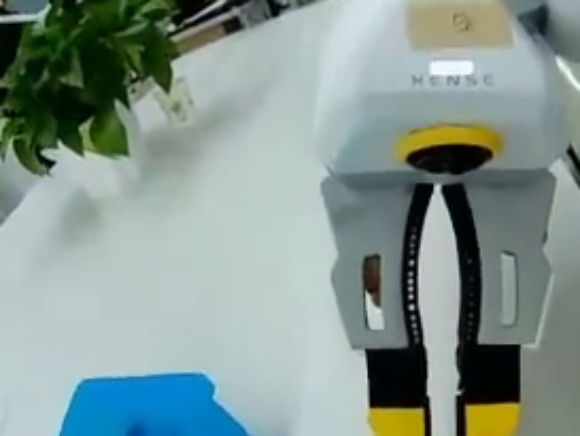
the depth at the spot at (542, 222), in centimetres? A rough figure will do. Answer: 14
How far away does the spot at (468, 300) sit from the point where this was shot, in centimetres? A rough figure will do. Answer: 15
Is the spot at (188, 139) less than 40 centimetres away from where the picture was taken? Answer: No
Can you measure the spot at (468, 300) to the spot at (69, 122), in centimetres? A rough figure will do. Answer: 59
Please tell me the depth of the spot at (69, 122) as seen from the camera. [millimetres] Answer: 569
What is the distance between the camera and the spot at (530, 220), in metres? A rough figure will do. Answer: 0.14
